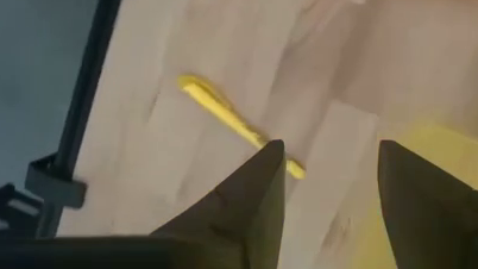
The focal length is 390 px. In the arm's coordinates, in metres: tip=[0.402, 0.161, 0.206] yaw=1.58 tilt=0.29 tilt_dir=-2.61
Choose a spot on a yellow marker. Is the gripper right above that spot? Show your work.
Yellow marker: at (238, 124)
Spot straight below the gripper: (348, 86)
Error right in the picture ≈ -0.092 m
Error up in the picture ≈ -0.033 m
Picture right, in the arm's axes = (cos(yaw), sin(yaw)) = (cos(1.58), sin(1.58)) = (-0.009, 1.000)
Picture up, in the arm's axes = (-sin(yaw), cos(yaw)) = (-1.000, -0.009)
Move = error right * picture right + error up * picture up = -0.092 * (-0.009, 1.000) + (-0.033) * (-1.000, -0.009) = (0.034, -0.092) m
Target = tip + move = (0.402, 0.161) + (0.034, -0.092) = (0.436, 0.069) m
Distance to move = sqrt(0.034^2 + (-0.092)^2) = 0.098 m
Lined up (within 0.02 m)? 0.098 >= 0.02, so no
